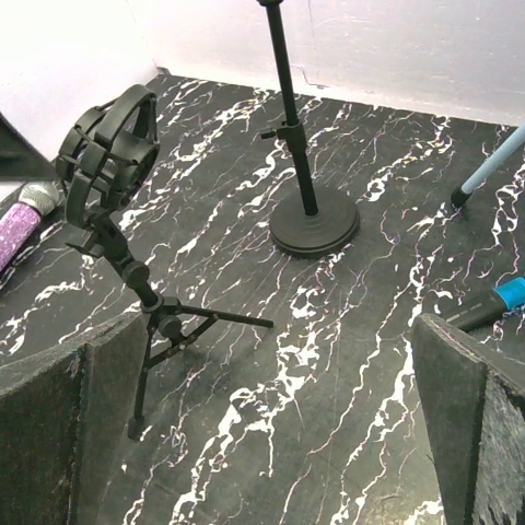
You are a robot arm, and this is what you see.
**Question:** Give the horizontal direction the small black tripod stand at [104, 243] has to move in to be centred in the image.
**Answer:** Right

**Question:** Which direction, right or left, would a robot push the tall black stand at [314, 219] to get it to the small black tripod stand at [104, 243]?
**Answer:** Left

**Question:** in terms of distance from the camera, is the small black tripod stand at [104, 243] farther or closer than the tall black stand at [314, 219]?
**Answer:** Closer

